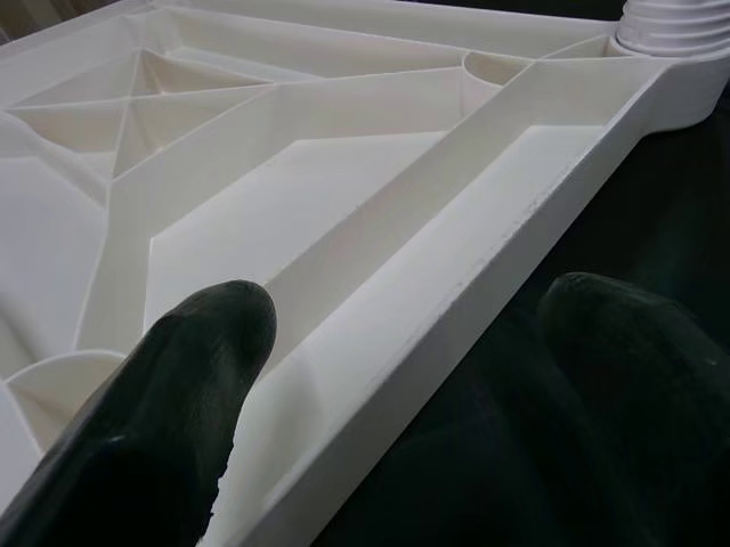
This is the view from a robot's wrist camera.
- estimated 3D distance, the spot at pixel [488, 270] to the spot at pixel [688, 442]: 7.1 cm
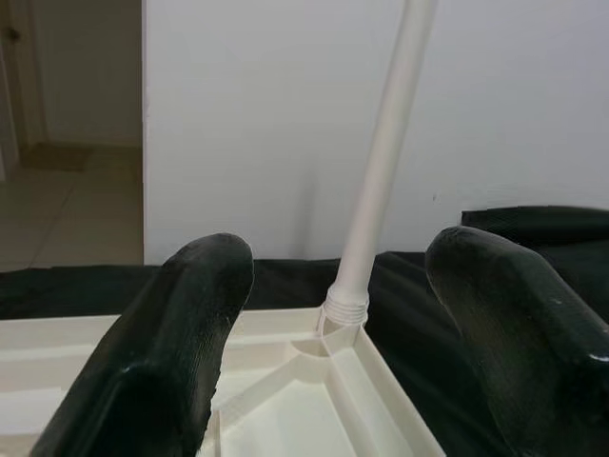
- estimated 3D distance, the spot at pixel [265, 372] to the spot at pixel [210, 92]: 35.4 cm
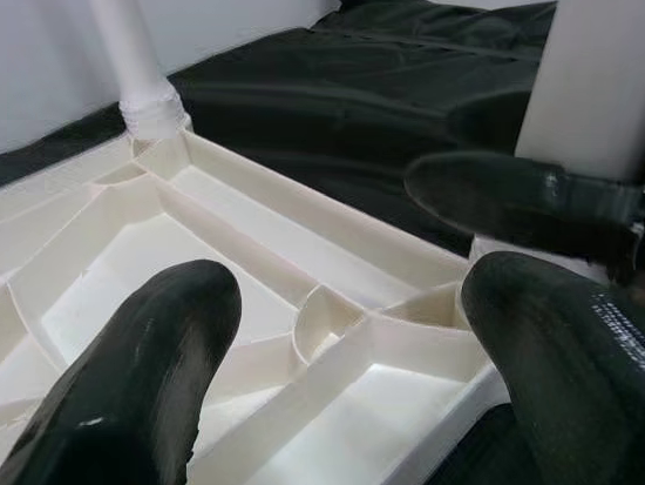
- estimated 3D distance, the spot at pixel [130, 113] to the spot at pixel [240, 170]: 9.4 cm
